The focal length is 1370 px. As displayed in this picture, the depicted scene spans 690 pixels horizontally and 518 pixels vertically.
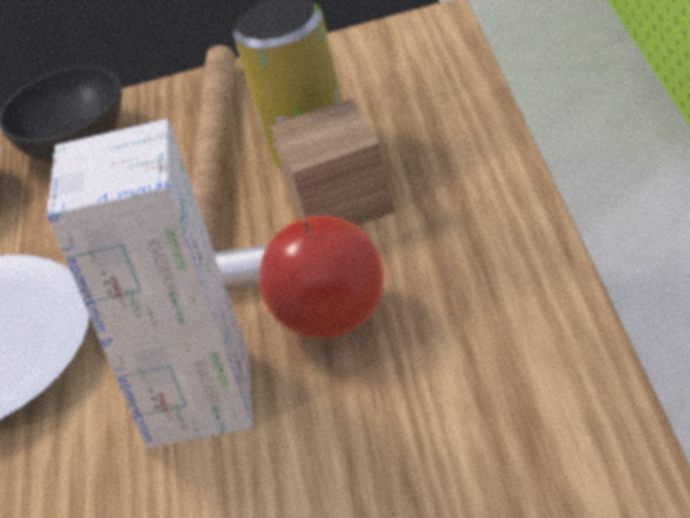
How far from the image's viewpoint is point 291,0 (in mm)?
1008

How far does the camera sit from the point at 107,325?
79.3 cm

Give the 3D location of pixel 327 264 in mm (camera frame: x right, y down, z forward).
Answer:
(-11, 4, 857)

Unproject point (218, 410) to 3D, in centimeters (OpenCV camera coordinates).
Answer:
(-7.7, 9.3, 84.4)

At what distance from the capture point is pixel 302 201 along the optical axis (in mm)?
962

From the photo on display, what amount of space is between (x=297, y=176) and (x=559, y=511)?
0.302 metres

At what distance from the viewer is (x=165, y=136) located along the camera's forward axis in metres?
0.773

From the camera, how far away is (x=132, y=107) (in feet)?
3.855

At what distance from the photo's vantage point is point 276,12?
3.280 ft

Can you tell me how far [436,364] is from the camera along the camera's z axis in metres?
0.870

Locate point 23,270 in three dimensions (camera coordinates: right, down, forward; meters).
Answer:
(-0.238, 0.009, 1.001)

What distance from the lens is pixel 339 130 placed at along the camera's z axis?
971mm

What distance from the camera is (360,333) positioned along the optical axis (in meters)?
0.904

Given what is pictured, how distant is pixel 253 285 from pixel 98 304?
191mm
